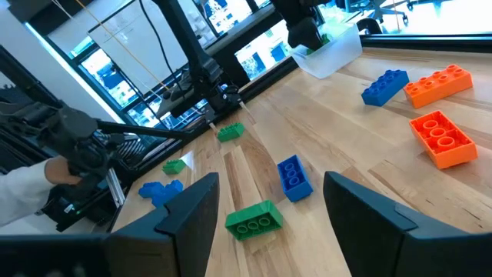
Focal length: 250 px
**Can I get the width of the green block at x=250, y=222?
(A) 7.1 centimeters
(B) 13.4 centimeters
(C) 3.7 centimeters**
C

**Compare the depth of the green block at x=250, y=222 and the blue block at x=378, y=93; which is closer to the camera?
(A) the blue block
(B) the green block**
B

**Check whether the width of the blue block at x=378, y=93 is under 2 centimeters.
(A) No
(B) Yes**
A

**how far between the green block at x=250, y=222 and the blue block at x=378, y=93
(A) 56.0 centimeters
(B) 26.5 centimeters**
B

